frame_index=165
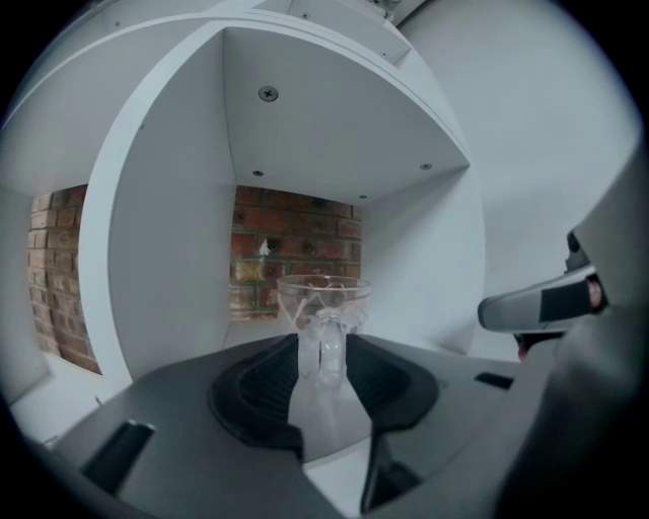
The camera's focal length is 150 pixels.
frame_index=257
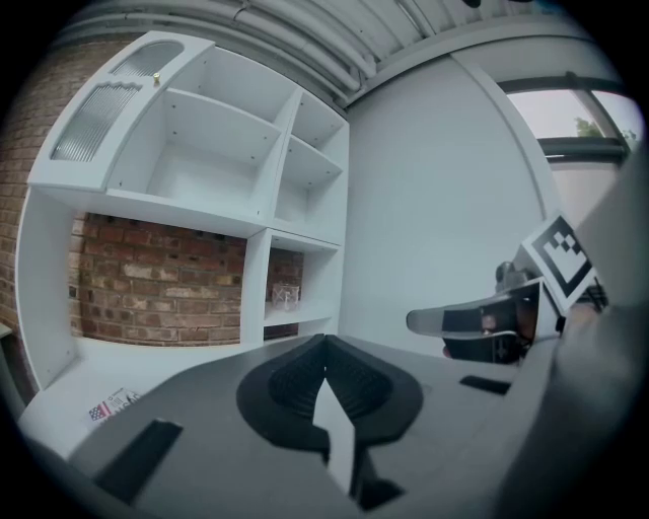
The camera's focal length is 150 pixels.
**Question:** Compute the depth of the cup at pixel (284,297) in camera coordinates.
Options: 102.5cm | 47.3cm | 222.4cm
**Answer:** 47.3cm

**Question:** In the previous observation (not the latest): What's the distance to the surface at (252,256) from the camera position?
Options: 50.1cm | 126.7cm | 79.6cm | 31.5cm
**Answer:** 31.5cm

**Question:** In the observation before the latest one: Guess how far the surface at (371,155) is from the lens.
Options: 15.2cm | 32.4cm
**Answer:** 15.2cm

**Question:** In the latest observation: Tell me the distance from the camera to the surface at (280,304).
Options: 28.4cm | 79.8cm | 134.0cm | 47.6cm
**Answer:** 47.6cm

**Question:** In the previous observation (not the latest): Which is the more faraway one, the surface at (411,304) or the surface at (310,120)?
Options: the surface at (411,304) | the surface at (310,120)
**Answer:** the surface at (411,304)

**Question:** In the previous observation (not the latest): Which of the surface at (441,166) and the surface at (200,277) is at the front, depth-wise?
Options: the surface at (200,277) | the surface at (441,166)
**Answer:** the surface at (200,277)

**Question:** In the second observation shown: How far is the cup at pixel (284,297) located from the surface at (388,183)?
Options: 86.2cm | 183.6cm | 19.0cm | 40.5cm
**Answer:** 86.2cm

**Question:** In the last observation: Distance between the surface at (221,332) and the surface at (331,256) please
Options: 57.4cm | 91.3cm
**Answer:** 57.4cm

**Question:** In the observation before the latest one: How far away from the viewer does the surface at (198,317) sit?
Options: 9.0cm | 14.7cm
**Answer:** 9.0cm

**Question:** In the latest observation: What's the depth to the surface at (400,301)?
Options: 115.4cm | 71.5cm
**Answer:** 71.5cm

